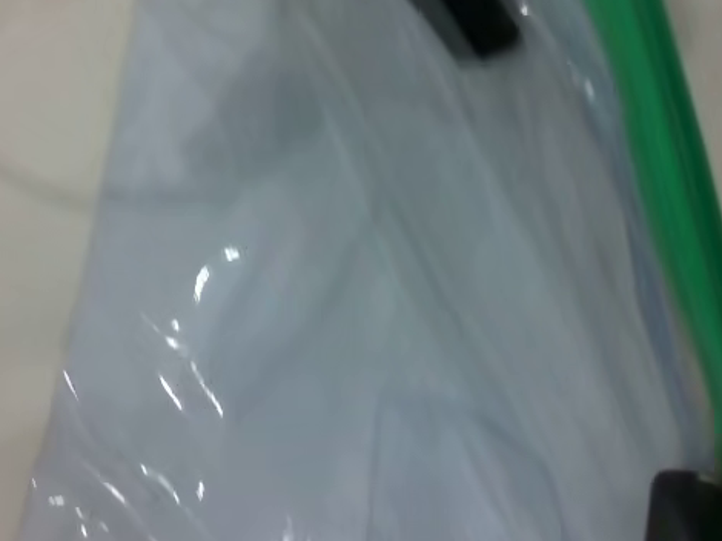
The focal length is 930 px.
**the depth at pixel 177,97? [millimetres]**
289 millimetres

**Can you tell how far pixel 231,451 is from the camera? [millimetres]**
250 millimetres

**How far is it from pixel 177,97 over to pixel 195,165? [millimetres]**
24 millimetres

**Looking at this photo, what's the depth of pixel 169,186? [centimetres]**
28.1 centimetres

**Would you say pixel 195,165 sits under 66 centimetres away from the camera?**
yes

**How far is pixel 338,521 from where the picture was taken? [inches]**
9.3 inches

